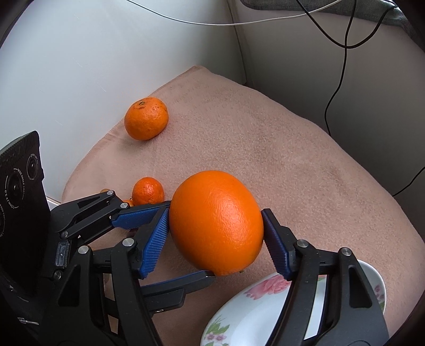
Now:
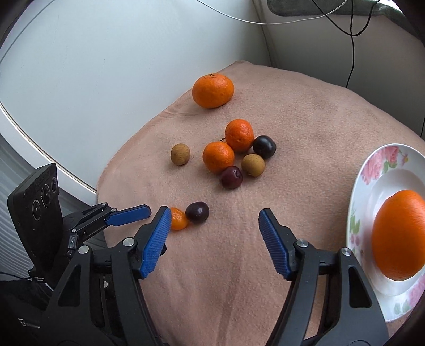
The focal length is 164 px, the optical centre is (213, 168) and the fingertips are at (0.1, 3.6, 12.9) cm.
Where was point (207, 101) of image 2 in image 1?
[136, 135]
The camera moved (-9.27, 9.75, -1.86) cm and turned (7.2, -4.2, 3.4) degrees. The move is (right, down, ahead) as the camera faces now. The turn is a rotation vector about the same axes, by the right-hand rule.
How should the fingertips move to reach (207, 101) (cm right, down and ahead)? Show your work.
Same point in image 1: (136, 135)
Lens distortion: small
Without the rotation = (136, 135) rotated by (-7.2, 4.2, -3.4) degrees = (150, 161)
Shift in y = 161 − 101 = 60 px
Pixels from centre = 161 − 168 = -7 px
Depth = (focal length × move down − pixels from centre × move ahead) ÷ shift = (164 × 9.75 − (-7) × (-1.86)) ÷ 60 = (1599 − 13.02) ÷ 60 = 1585.98 ÷ 60 = 26.4 cm
Right of the camera ≈ -1.1 cm
Down from the camera ≈ -11.4 cm
Offset = (right, down, depth) − fingertips = (-1.1, -11.4, 26.4) − (0.1, 3.6, 12.9) = (-1.2, -15.0, 13.5) cm
Between the fingers? no
